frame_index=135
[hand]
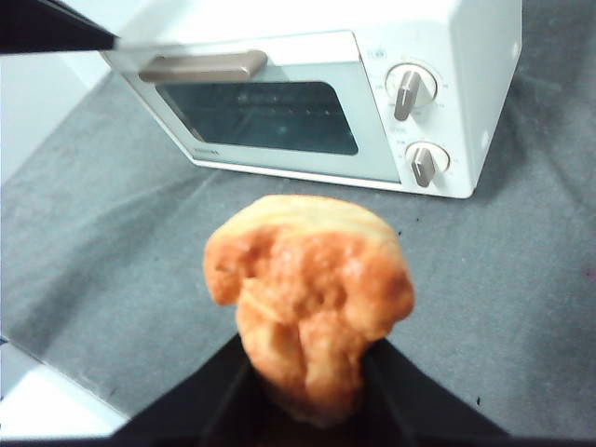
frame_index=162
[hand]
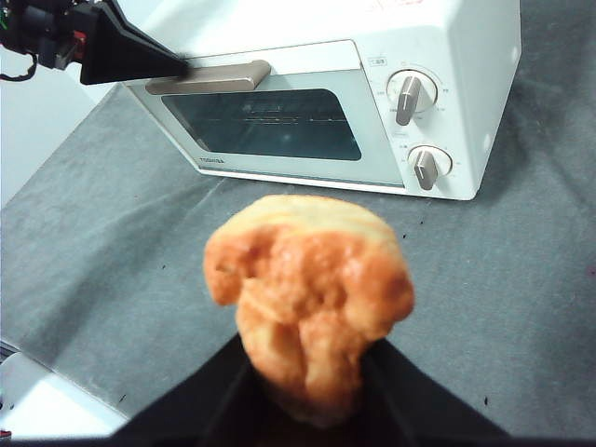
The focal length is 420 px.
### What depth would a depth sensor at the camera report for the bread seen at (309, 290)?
I'd say 8 cm.

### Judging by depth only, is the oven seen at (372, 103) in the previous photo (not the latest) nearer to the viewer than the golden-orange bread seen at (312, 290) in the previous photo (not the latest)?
No

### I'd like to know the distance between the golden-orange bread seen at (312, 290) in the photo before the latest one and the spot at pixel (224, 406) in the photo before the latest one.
3 cm or so.

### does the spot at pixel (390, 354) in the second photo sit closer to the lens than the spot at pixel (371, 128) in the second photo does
Yes

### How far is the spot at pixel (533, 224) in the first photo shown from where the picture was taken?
About 37 cm from the camera.

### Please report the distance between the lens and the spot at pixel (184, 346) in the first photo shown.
Roughly 43 cm.

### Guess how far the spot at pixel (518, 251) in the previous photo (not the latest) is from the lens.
Looks like 36 cm.

